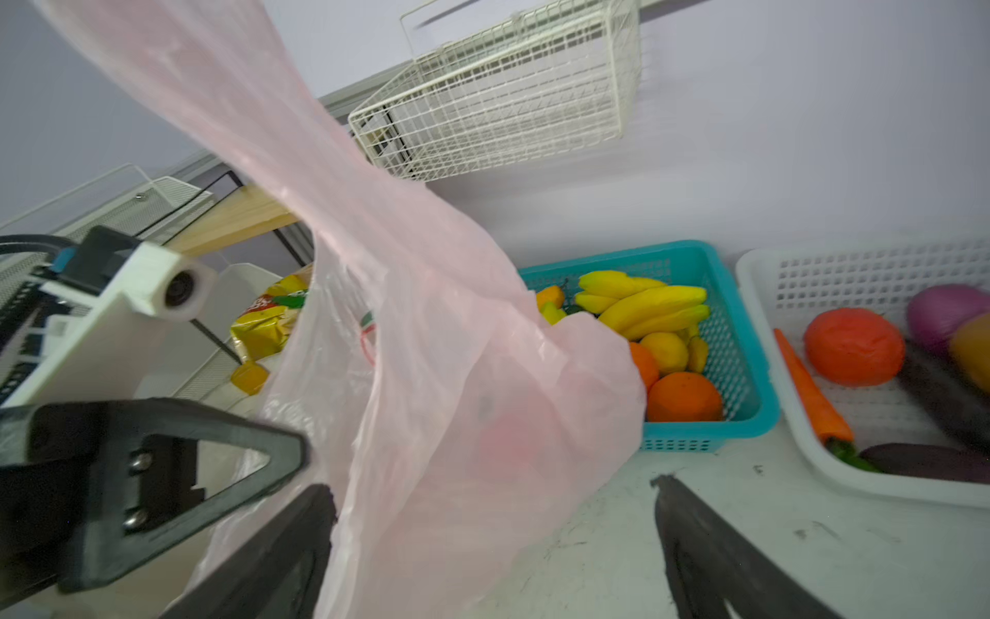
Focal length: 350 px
The lateral offset of the carrot at pixel 830,426 from the gripper fingertips is 12.7 inches right.
With respect to the fingers, the orange toy fruit at pixel 854,344 is located on the right.
The remaining forward travel before the fingers are even with the orange toy fruit at pixel 854,344 is 8.7 inches.
In the pointing direction, the distance still to close between the jaws and the carrot at pixel 830,426 is 6.9 inches.
